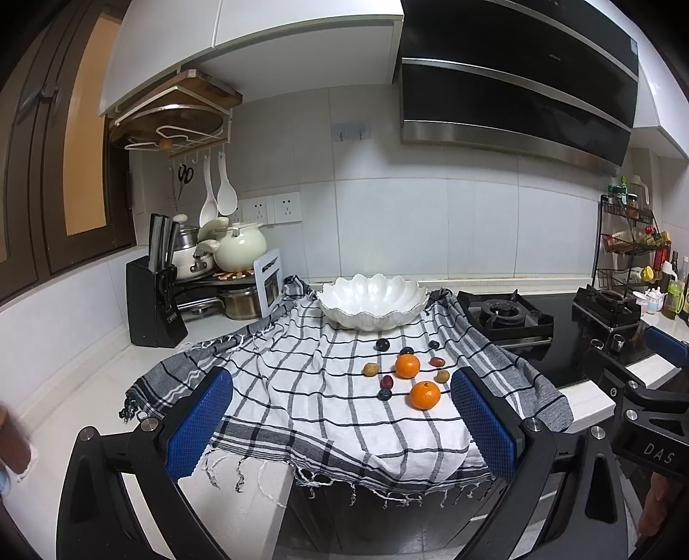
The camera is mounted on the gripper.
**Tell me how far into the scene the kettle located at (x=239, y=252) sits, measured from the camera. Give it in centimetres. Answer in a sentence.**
Its depth is about 65.8 centimetres.

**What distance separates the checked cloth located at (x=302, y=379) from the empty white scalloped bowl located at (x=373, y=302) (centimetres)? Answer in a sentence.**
They're about 35.6 centimetres apart.

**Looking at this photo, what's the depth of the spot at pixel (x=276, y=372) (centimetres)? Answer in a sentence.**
It's about 47.2 centimetres away.

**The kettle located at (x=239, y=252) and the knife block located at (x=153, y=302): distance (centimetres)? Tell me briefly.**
Just about 26.2 centimetres.

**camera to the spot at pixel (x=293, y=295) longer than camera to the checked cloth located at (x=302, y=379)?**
yes

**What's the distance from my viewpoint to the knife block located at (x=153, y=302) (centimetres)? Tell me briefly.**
50.9 centimetres from the camera.

